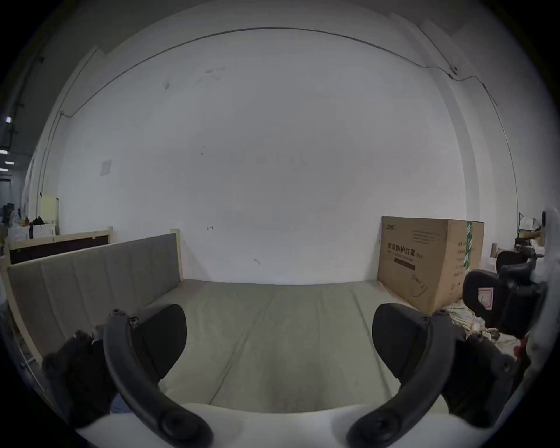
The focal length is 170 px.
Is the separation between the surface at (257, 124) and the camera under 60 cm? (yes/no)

No

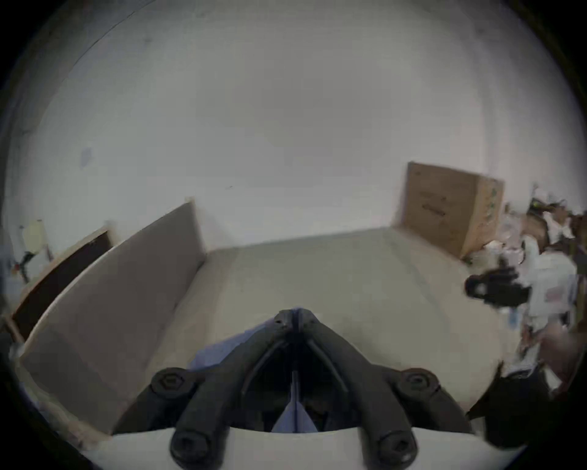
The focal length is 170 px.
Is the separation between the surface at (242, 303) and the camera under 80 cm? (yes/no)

Yes

